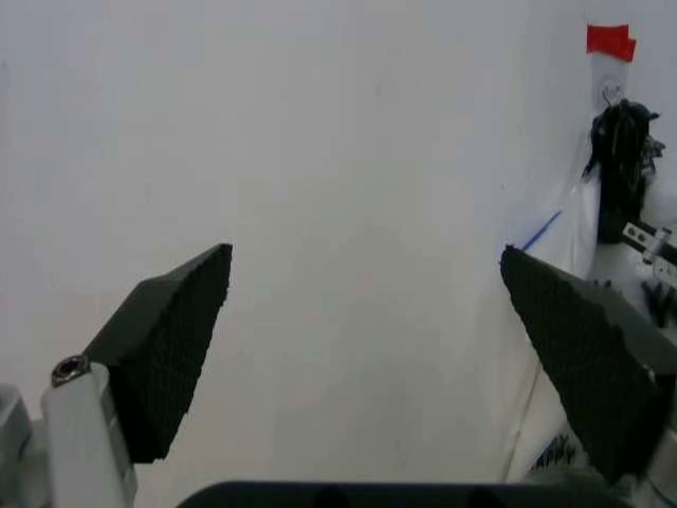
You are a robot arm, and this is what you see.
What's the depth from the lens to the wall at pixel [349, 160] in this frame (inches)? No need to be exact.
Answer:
Roughly 16 in from the viewpoint.
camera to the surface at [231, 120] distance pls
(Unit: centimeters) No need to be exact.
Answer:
Roughly 41 cm.
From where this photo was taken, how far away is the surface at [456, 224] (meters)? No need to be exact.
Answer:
0.43 m.
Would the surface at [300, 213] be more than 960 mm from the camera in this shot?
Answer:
no
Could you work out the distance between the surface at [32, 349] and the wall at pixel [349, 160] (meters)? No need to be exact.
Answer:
That's roughly 0.42 m.
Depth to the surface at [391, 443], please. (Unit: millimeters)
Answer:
It's roughly 435 mm from the lens.
